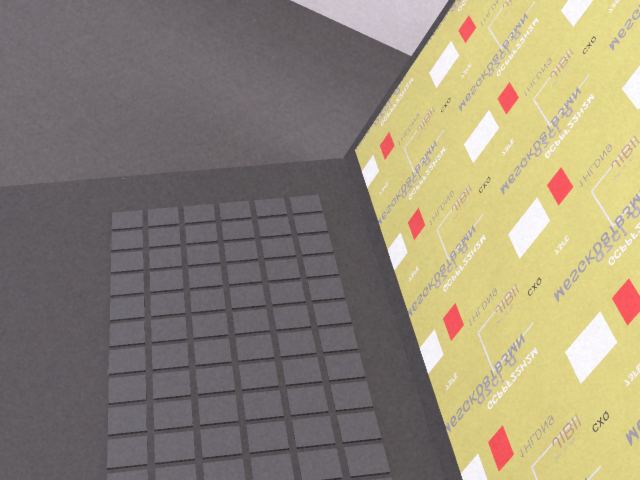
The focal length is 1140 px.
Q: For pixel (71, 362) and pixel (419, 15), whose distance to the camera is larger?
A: pixel (419, 15)
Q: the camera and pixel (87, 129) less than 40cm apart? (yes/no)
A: no
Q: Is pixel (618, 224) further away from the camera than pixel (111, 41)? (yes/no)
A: no
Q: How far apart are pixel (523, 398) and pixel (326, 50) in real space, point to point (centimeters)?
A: about 42.6cm
